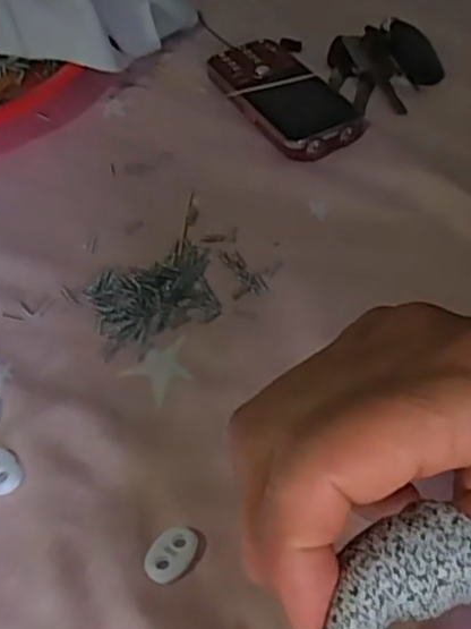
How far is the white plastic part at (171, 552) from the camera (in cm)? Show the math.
Edges: (191, 529), (152, 581)
Actual size across the view ≈ 2.4 cm
Apparent size = √((191 - 152)² + (581 - 529)²) = 65 px
Focal length ≈ 710 px
Depth = focal length · actual size / apparent size = 710 · 2.4 / 65 = 26.2 cm
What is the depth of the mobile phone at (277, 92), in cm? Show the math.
Edges: (232, 47), (338, 149)
Actual size across the view ≈ 9.3 cm
Apparent size = √((338 - 232)² + (149 - 47)²) = 147 px
Depth = focal length · actual size / apparent size = 710 · 9.3 / 147 = 44.9 cm
